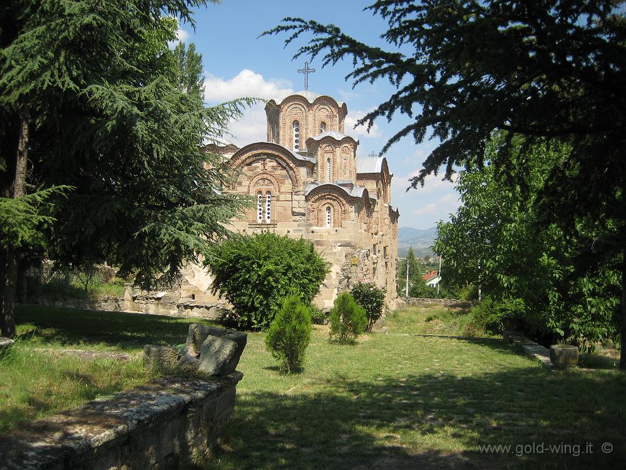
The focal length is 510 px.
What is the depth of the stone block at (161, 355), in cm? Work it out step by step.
Edge pixels: (143, 355), (179, 358)
Real span: about 31.9 cm
Apparent span = sqrt((179 - 143)^2 + (358 - 355)^2) = 36 px
Depth = focal length * real span / apparent span = 510 * 31.9 / 36 = 451.9 cm
